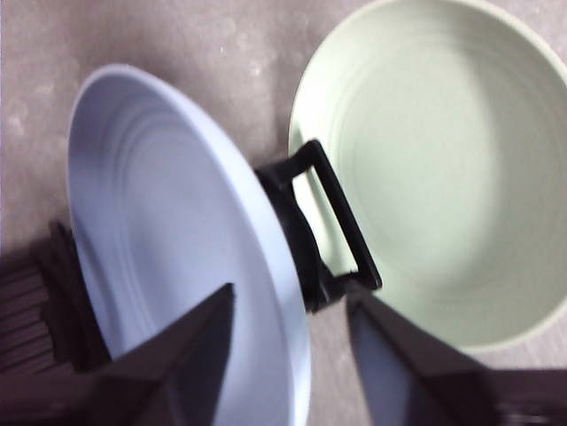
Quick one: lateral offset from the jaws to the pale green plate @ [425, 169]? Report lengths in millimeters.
Around 81 mm to the right.

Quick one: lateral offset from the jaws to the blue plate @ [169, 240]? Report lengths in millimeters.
Around 65 mm to the left.

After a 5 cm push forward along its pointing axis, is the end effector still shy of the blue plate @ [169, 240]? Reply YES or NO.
YES

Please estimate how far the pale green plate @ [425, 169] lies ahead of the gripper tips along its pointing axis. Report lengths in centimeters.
I'd say 13 cm.

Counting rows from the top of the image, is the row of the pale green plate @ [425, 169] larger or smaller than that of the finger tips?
The row number is smaller for the pale green plate @ [425, 169].

